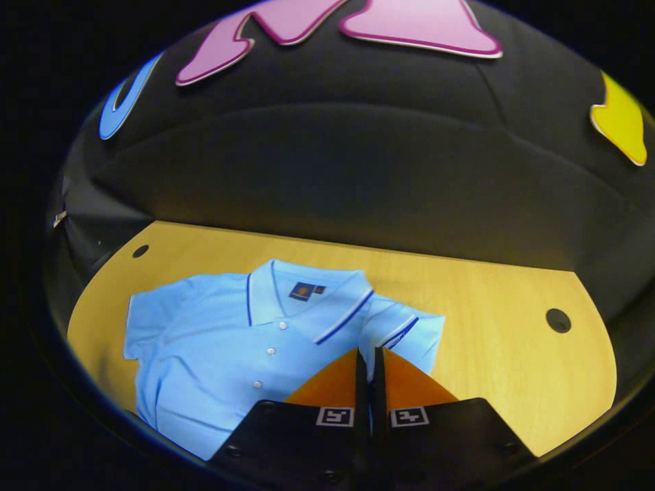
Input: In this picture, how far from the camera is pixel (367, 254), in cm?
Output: 33.9
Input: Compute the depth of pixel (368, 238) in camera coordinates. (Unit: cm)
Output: 32.8
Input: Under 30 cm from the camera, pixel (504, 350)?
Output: yes
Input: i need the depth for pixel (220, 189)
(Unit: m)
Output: 0.307
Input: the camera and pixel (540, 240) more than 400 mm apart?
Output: no
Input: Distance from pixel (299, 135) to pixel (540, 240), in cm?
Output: 37.3
